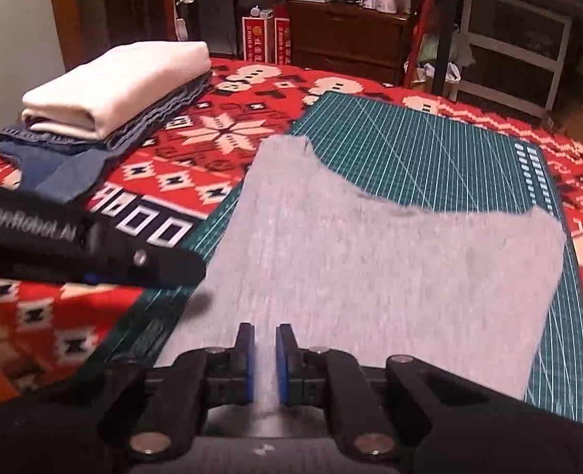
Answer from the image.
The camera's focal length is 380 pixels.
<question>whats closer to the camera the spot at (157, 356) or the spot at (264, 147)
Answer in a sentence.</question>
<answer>Of the spot at (157, 356) and the spot at (264, 147), the lower depth value goes to the spot at (157, 356).</answer>
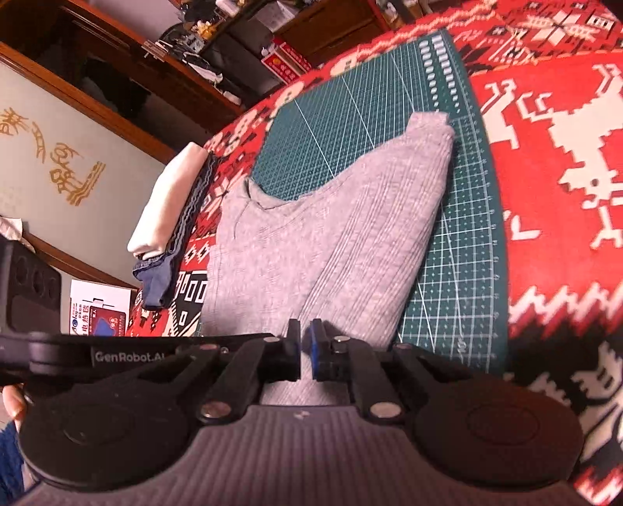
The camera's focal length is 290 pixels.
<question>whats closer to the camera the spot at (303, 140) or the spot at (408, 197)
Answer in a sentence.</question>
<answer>Of the spot at (303, 140) and the spot at (408, 197), the lower depth value goes to the spot at (408, 197).</answer>
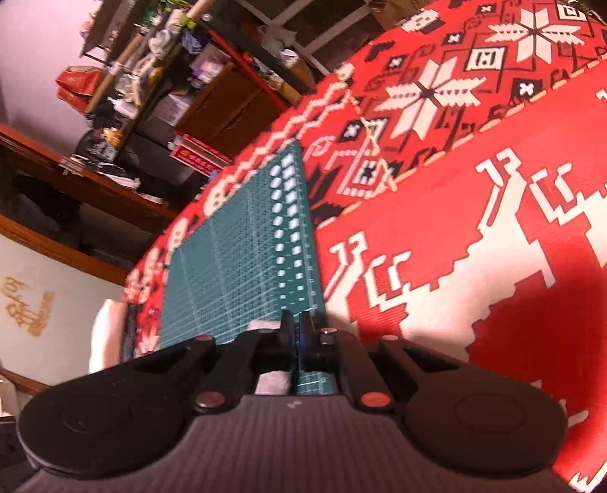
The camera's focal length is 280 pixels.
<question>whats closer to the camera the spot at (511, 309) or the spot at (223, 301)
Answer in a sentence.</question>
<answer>Of the spot at (511, 309) and the spot at (223, 301), the lower depth value goes to the spot at (511, 309).</answer>
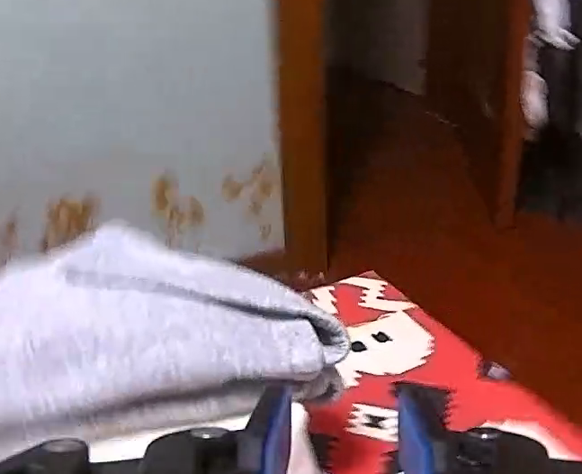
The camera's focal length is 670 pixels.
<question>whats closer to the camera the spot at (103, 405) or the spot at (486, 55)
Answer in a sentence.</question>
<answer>Of the spot at (103, 405) and the spot at (486, 55), the lower depth value goes to the spot at (103, 405).</answer>
